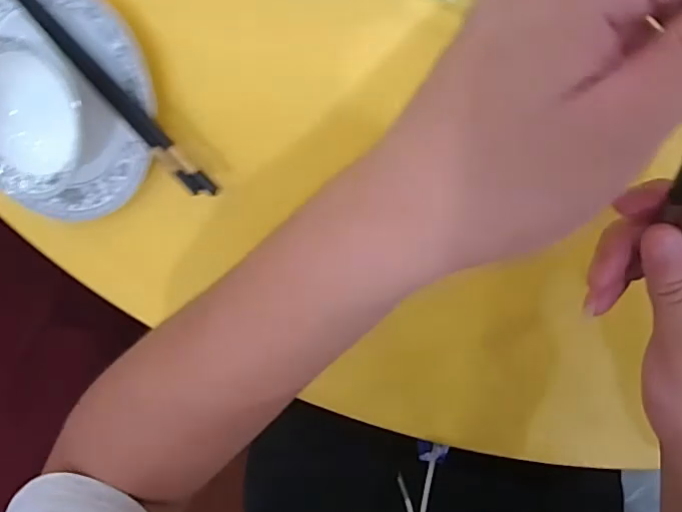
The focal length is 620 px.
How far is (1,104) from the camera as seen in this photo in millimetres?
348

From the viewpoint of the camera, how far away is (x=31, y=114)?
0.351 metres

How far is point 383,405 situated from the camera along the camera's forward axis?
0.460 metres

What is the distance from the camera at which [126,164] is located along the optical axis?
1.242 feet

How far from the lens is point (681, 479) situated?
0.239m

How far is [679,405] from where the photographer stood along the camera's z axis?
217mm
